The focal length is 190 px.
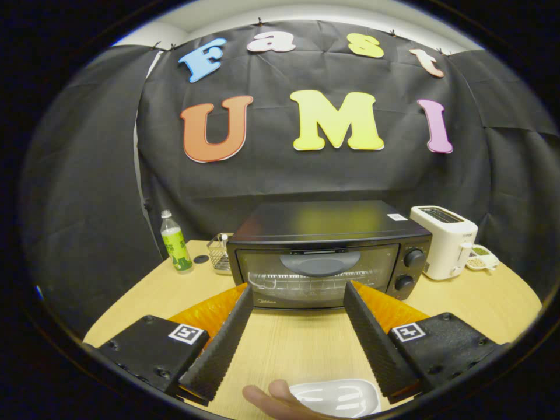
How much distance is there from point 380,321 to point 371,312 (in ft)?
0.035

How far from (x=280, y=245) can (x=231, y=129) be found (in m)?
0.635

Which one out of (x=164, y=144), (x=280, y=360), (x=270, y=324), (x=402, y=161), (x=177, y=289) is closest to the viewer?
(x=280, y=360)

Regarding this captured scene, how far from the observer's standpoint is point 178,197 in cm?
74.8

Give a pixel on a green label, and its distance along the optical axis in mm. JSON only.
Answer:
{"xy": [174, 241], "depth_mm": 462}

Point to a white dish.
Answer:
[337, 397]

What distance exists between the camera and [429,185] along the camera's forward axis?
0.631m

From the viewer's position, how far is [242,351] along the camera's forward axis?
23.5cm

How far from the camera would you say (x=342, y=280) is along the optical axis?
0.922ft

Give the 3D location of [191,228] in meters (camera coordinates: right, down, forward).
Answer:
(-0.397, 0.089, 0.780)

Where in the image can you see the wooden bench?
[480,303]

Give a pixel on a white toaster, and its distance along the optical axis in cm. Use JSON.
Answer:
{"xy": [445, 240], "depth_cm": 29.7}

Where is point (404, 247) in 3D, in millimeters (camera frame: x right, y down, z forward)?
(191, 66, 245)

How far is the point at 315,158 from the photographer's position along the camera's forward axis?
0.685 meters

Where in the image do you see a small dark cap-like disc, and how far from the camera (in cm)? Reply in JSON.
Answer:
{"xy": [201, 259], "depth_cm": 56.4}

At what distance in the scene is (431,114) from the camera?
55.5cm

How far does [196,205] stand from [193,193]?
5.7cm

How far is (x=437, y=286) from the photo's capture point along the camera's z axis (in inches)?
12.07

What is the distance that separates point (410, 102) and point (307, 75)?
1.607 feet

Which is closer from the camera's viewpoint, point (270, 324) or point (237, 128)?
point (270, 324)

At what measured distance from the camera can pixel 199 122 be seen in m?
0.690
